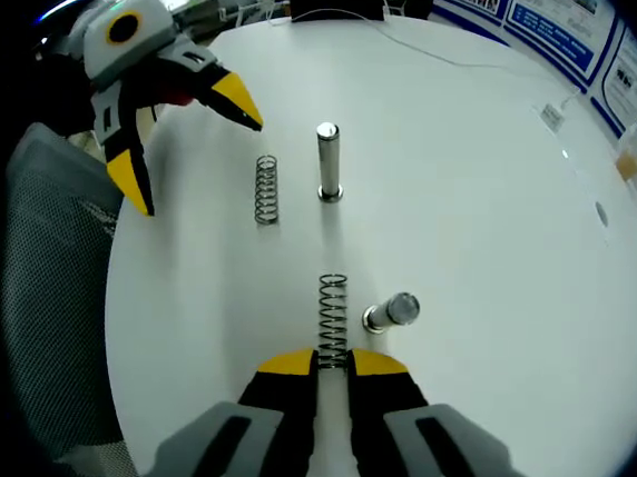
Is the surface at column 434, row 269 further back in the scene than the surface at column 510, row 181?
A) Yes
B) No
B) No
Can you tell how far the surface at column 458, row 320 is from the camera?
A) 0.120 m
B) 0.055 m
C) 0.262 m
A) 0.120 m
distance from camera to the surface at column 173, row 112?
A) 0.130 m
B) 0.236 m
B) 0.236 m
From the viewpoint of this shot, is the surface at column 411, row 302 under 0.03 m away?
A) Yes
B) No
B) No
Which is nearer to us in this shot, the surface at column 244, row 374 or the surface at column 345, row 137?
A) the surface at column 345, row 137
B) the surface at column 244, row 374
B) the surface at column 244, row 374
